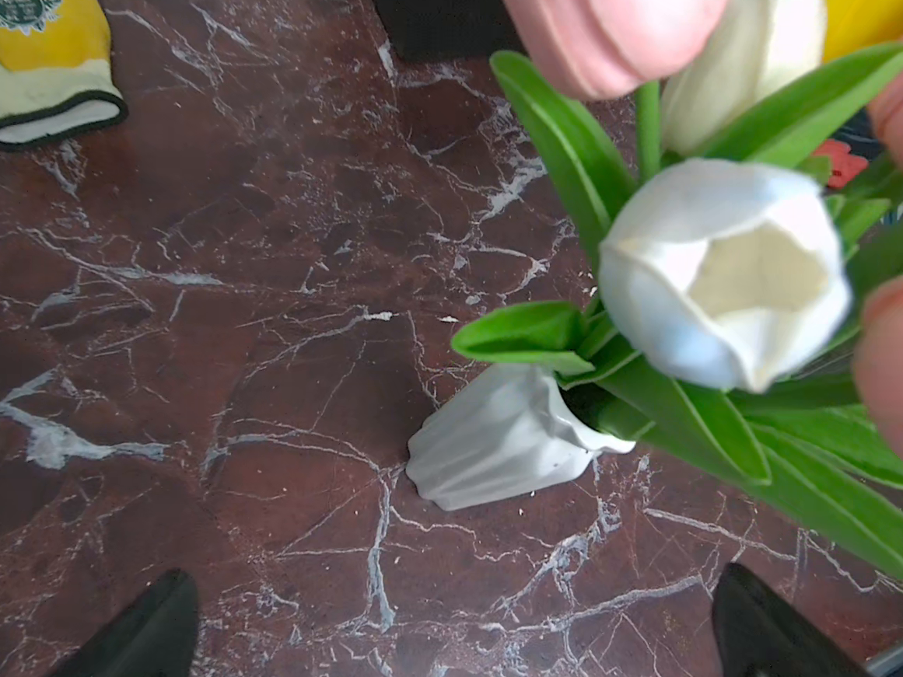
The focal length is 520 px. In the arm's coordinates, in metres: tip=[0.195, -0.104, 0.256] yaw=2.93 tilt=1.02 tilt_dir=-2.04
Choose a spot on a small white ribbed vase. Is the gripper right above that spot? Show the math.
Small white ribbed vase: pixel (498, 441)
Spot straight below the gripper: (289, 593)
Offset right in the picture ≈ 0.063 m
Offset up in the picture ≈ 0.053 m
Picture right, in the arm's axes = (cos(yaw), sin(yaw)) = (cos(2.93), sin(2.93)) = (-0.978, 0.210)
Picture up, in the arm's axes = (-sin(yaw), cos(yaw)) = (-0.210, -0.978)
Move = offset right × picture right + offset up × picture up = 0.063 × (-0.978, 0.210) + 0.053 × (-0.210, -0.978) = (-0.073, -0.039) m
Target = tip + move = (0.195, -0.104) + (-0.073, -0.039) = (0.122, -0.143) m
Length of the move = √((-0.073)² + (-0.039)²) = 0.083 m
Lined up (within 0.02 m)? 0.083 ≥ 0.02, so no
